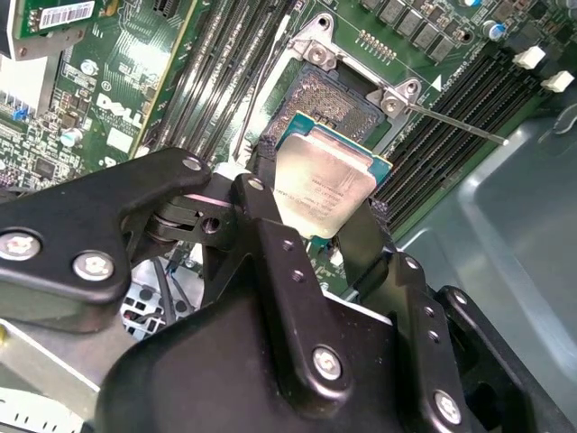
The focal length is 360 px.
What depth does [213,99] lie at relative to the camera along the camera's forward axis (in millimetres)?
192

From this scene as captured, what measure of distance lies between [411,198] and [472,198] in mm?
34

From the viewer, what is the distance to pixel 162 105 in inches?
7.16

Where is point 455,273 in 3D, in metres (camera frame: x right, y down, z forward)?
(0.089, 0.031, 0.189)

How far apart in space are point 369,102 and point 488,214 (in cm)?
8.7

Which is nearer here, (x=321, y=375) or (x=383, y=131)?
(x=321, y=375)

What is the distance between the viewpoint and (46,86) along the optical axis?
0.189m

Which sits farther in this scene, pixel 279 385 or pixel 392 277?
pixel 392 277

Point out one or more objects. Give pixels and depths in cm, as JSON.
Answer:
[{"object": "cpu", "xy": [326, 177], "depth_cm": 14.5}]

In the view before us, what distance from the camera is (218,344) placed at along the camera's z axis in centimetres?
6.2

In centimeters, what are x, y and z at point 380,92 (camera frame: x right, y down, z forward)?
(4.9, -6.3, 18.5)

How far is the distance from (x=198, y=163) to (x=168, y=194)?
1.9 centimetres

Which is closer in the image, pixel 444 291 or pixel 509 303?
pixel 444 291

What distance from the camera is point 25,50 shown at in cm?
12.6

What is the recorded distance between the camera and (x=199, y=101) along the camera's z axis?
0.630 ft

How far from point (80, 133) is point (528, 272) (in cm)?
24.5

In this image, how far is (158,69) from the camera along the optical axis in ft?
0.614

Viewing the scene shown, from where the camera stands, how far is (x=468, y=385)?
0.318 ft
